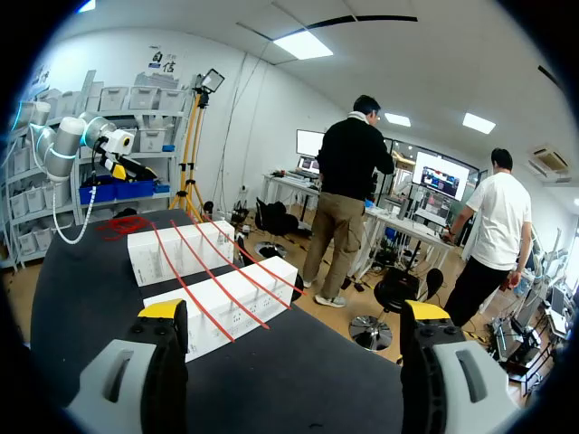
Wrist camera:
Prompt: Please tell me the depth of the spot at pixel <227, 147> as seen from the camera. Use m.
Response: Maybe 2.52 m.

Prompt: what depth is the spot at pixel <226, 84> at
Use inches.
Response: About 81 in.

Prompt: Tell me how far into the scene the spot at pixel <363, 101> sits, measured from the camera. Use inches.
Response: I'd estimate 45 in.

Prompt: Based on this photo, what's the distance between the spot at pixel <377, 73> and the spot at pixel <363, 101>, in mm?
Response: About 1697 mm apart.

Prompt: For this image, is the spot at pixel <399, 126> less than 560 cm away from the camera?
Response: yes

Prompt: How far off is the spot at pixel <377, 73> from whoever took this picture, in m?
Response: That's 1.97 m.

